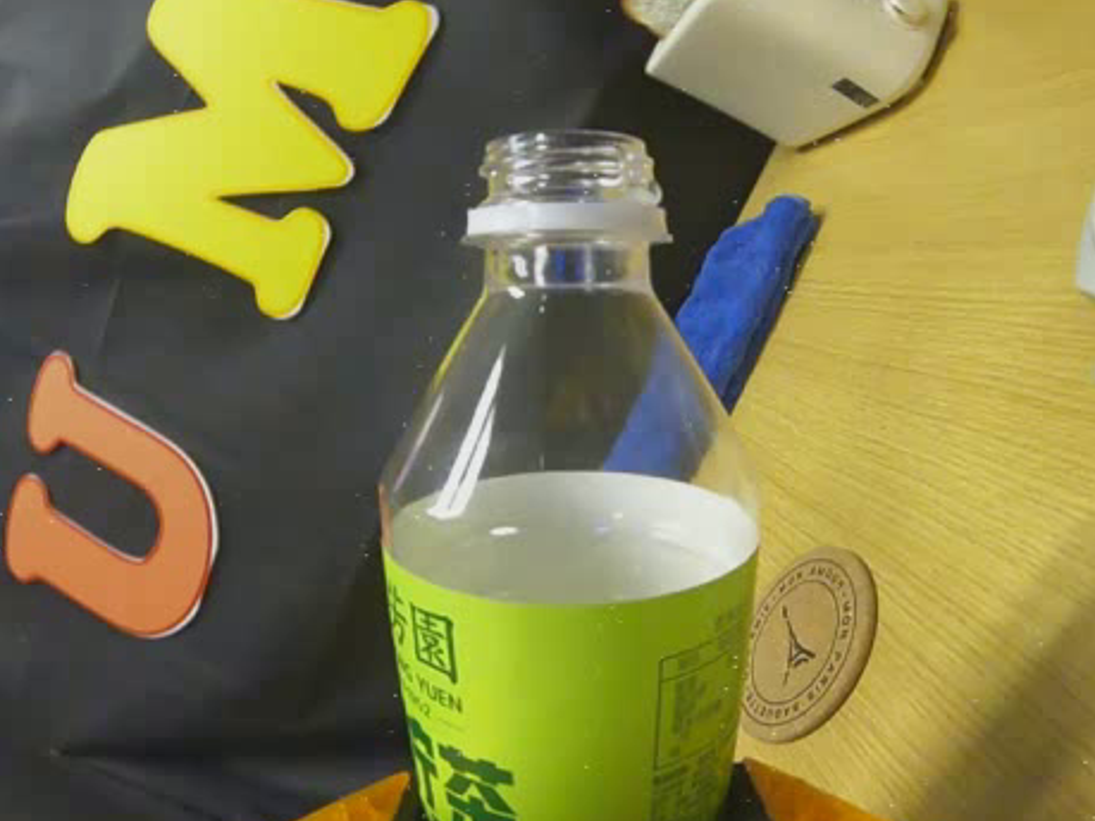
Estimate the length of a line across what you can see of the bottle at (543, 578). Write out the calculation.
Physical span ≈ 5.1 cm
Edge pixels: (387, 578), (752, 578)
Span in the image = 752 - 387 = 365 px
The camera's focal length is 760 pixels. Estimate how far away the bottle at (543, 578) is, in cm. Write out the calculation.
Distance from the camera = focal length × physical span / span in the image = 760 × 5.1 / 365 = 10.6 cm
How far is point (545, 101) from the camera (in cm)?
57.8
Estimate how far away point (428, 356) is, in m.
0.639
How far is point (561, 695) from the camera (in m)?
0.097
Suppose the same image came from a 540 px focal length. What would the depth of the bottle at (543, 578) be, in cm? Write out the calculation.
Distance from the camera = focal length × physical span / span in the image = 540 × 5.1 / 365 = 7.5 cm
